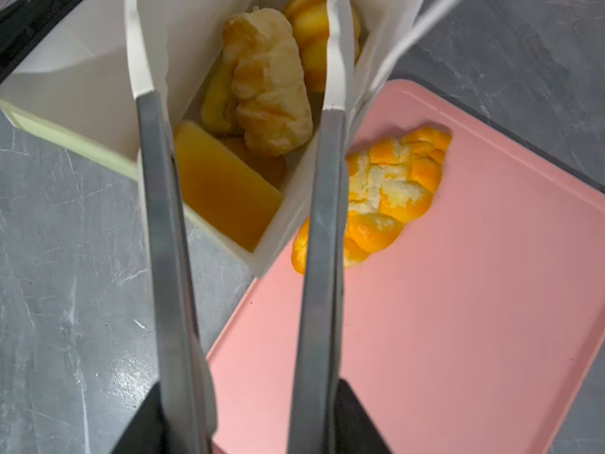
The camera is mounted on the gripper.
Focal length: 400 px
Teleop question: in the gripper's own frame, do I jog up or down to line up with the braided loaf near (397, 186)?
Down
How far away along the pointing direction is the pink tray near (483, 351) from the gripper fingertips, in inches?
7.3 inches
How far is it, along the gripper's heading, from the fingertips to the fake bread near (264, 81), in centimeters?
20.6 centimeters
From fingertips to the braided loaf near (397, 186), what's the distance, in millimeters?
294 millimeters
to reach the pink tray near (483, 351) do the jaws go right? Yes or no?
Yes
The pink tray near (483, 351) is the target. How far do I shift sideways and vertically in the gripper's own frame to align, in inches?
Right by 8.3 inches; down by 8.0 inches
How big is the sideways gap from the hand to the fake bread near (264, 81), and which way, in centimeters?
Right by 1.5 centimeters
